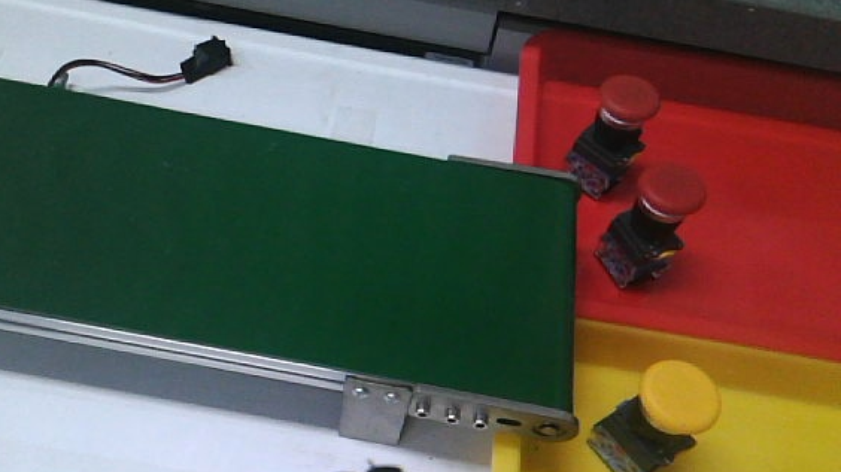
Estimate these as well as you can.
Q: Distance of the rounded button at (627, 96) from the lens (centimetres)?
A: 45.3 cm
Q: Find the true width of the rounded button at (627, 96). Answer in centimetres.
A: 3.4 cm
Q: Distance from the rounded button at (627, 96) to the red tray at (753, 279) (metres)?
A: 0.147 m
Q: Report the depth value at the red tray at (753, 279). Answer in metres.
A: 0.482 m
